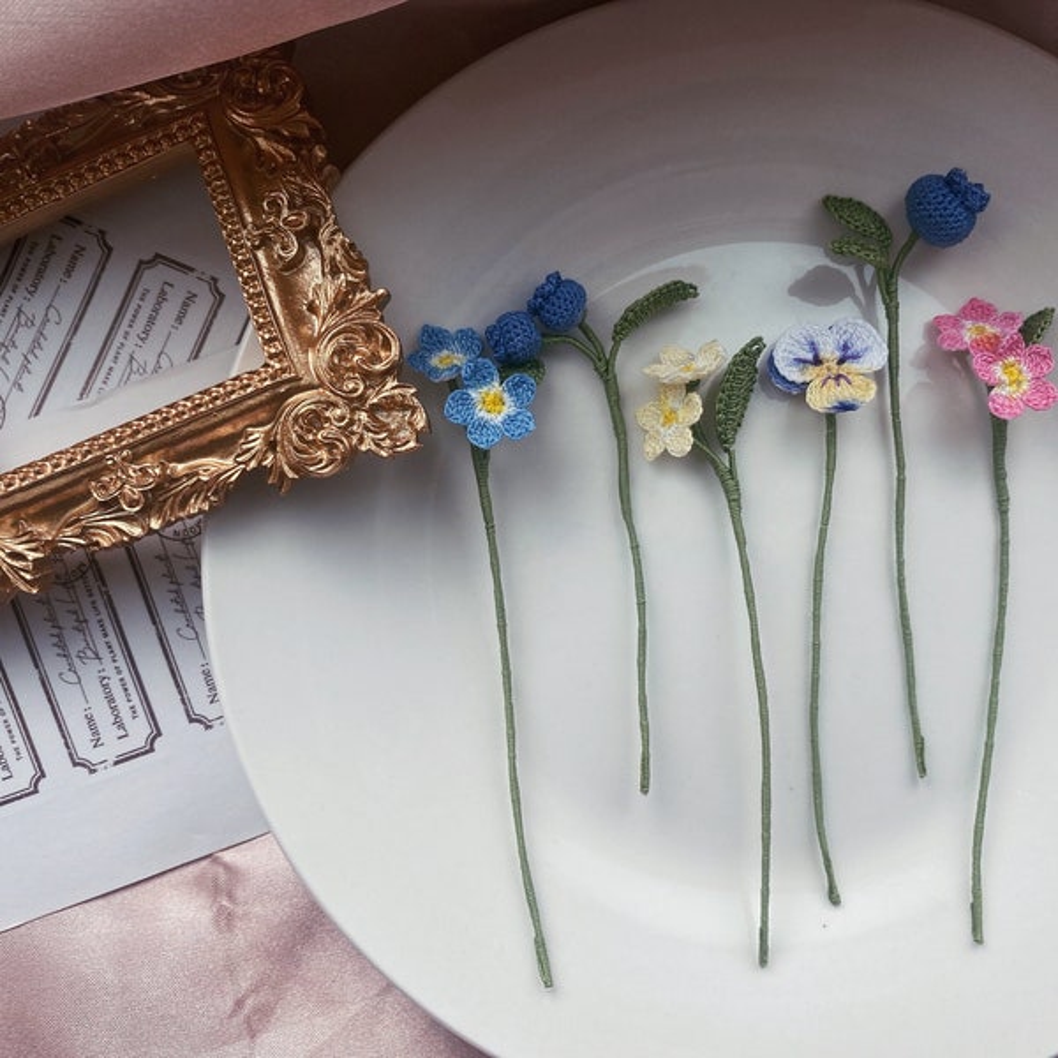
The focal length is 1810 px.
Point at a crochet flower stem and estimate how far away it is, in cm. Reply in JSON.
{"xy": [508, 709], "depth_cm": 33.2}
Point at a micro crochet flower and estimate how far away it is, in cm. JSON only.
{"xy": [484, 431], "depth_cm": 31.7}
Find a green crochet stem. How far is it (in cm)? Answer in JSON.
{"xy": [900, 491], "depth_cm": 32.9}
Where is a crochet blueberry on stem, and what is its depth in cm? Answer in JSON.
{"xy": [871, 244], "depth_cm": 32.6}
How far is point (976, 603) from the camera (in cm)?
33.5
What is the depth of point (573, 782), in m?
0.340
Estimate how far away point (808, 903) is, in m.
0.340
